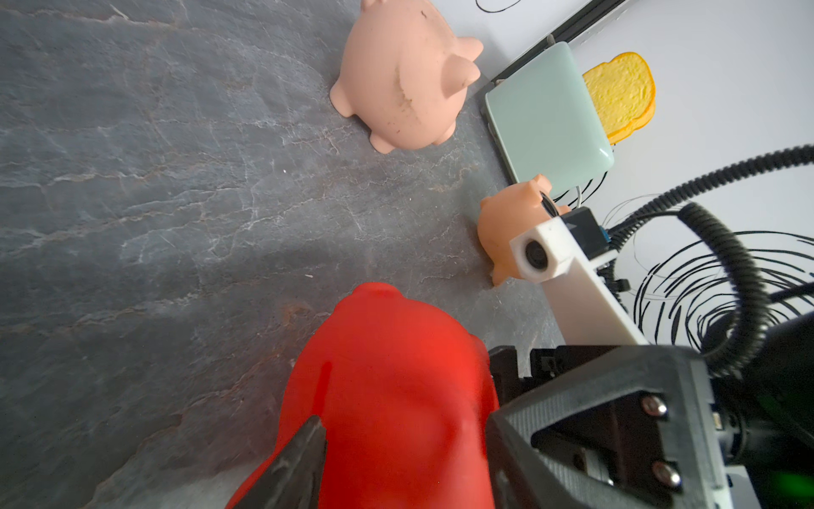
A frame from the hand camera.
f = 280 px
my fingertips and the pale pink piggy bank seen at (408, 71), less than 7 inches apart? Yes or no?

no

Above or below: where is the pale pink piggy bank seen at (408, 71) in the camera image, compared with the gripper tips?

above

